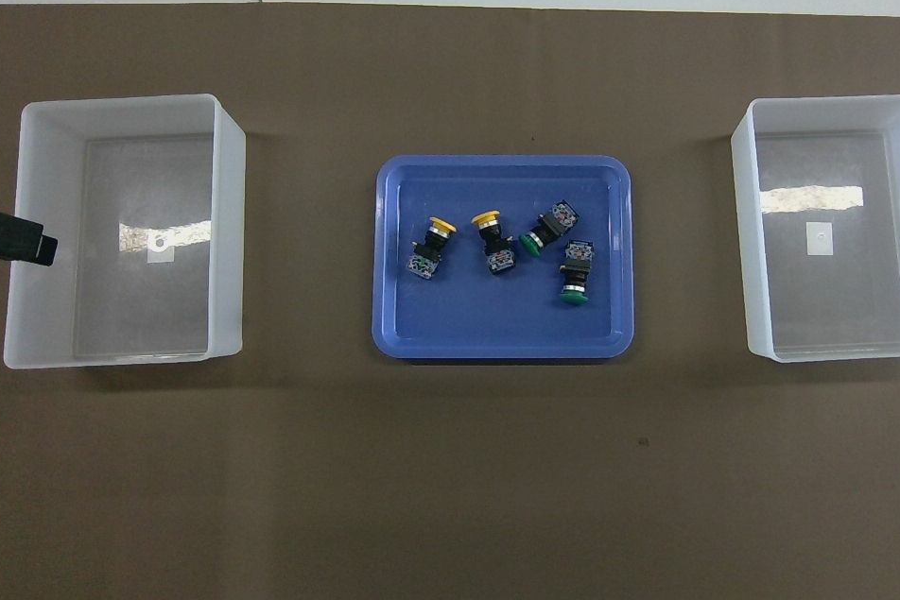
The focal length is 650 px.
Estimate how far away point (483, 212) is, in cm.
87.5
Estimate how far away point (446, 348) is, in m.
0.839
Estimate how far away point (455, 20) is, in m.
0.927
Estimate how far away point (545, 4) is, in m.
0.933
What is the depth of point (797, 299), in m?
0.877
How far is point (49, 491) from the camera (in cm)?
82.3
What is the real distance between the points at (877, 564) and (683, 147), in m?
0.598
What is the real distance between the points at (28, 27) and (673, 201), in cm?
95.1
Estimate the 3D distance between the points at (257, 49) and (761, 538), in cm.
95.7
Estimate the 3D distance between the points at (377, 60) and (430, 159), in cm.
17.5
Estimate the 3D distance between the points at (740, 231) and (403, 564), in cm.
62.0
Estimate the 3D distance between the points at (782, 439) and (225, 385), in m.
0.735
